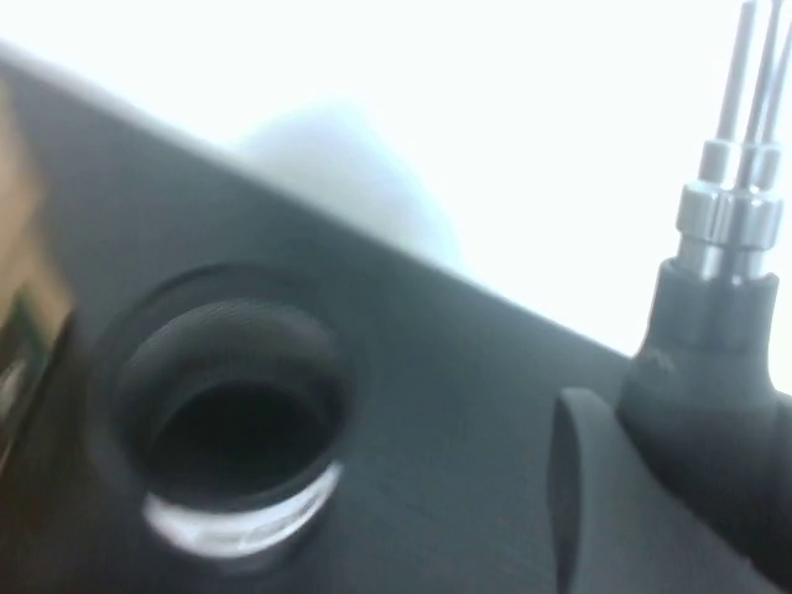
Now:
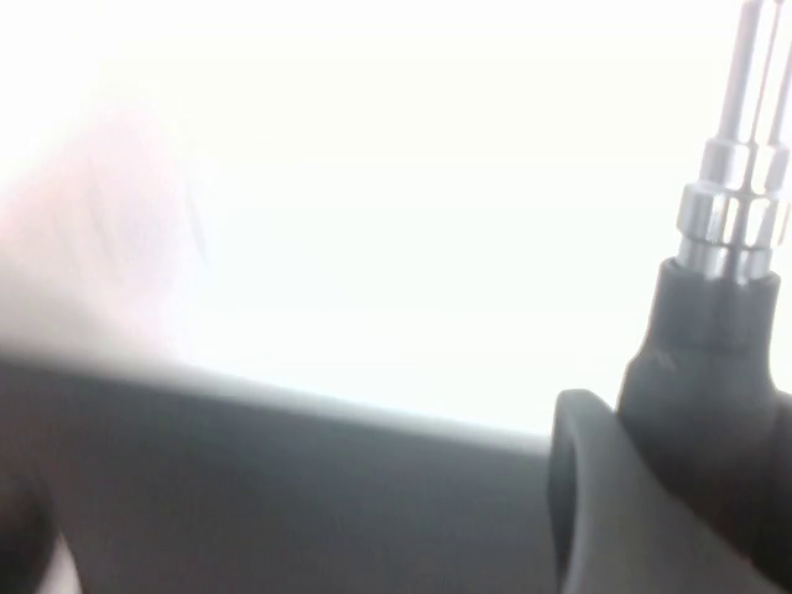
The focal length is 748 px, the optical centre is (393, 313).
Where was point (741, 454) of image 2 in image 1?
on the gripper
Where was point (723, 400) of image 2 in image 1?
moved
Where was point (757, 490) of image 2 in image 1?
on the gripper
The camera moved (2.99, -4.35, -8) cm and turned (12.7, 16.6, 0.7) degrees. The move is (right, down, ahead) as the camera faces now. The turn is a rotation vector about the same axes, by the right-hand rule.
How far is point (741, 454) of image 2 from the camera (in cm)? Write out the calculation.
In image 1: it moves with the camera, so can't triangulate
Estimated depth ≈ 9.2 cm
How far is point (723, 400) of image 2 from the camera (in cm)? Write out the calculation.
In image 1: it moved, so can't triangulate
Estimated depth ≈ 9.3 cm
